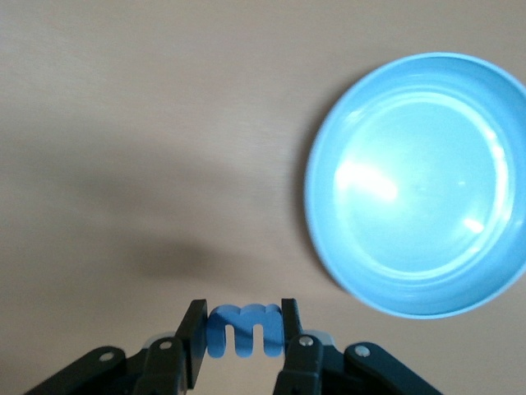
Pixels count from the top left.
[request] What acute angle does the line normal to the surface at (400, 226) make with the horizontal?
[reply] 89 degrees
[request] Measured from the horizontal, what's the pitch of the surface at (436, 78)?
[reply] 31 degrees
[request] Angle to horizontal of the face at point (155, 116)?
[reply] 0 degrees
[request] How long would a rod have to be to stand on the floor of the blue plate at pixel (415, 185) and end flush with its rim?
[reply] 20 mm
